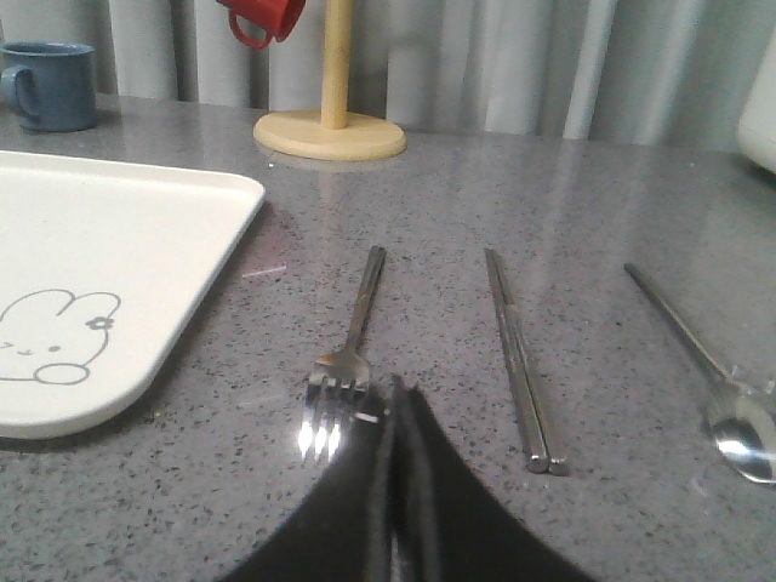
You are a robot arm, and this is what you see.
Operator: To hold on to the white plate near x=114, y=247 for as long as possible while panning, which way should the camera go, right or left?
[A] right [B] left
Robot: B
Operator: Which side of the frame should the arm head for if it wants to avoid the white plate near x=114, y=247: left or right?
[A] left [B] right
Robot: B
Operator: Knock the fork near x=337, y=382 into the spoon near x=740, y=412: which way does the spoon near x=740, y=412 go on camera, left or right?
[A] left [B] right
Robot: B
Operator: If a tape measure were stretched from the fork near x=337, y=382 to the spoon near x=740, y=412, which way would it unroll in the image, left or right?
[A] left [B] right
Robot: B
